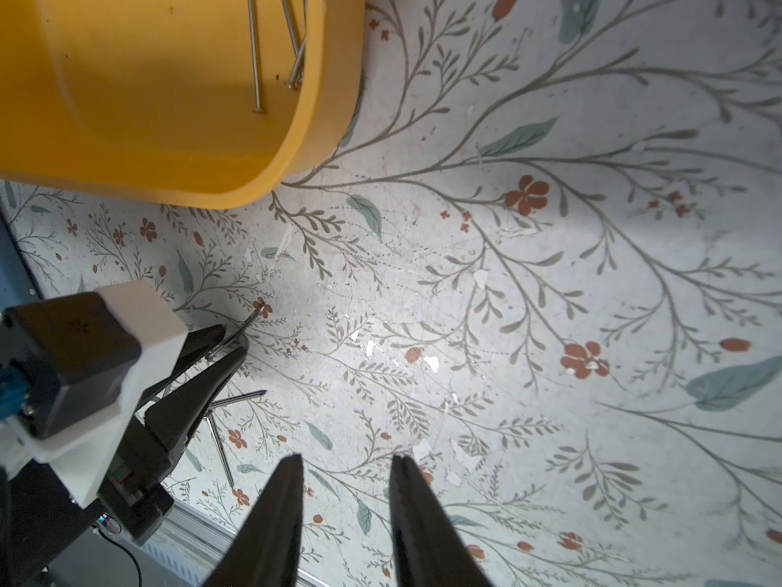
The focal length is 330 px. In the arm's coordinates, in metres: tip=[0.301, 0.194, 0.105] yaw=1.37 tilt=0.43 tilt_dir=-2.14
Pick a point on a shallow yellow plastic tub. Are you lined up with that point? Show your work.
Shallow yellow plastic tub: at (95, 93)
Spot straight below the gripper: (423, 328)
Offset right in the picture ~ -0.225 m
Offset up in the picture ~ 0.121 m
Picture right, in the arm's axes = (cos(yaw), sin(yaw)) = (cos(1.37), sin(1.37)) = (0.199, 0.980)
Picture up, in the arm's axes = (-sin(yaw), cos(yaw)) = (-0.980, 0.199)
Move = offset right * picture right + offset up * picture up = -0.225 * (0.199, 0.980) + 0.121 * (-0.980, 0.199) = (-0.163, -0.196) m
Goal = tip + move = (0.301, 0.194) + (-0.163, -0.196) = (0.138, -0.002) m
Length of the move = sqrt((-0.163)**2 + (-0.196)**2) = 0.255 m
Lined up (within 0.02 m)? 0.255 >= 0.02, so no
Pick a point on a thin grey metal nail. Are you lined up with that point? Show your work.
Thin grey metal nail: at (256, 109)
Spot straight below the gripper: (423, 328)
Offset right in the picture ~ -0.094 m
Offset up in the picture ~ 0.104 m
Picture right, in the arm's axes = (cos(yaw), sin(yaw)) = (cos(1.37), sin(1.37)) = (0.199, 0.980)
Picture up, in the arm's axes = (-sin(yaw), cos(yaw)) = (-0.980, 0.199)
Move = offset right * picture right + offset up * picture up = -0.094 * (0.199, 0.980) + 0.104 * (-0.980, 0.199) = (-0.121, -0.071) m
Goal = tip + move = (0.301, 0.194) + (-0.121, -0.071) = (0.180, 0.123) m
Length of the move = sqrt((-0.121)**2 + (-0.071)**2) = 0.140 m
Lined up (within 0.02 m)? 0.140 >= 0.02, so no
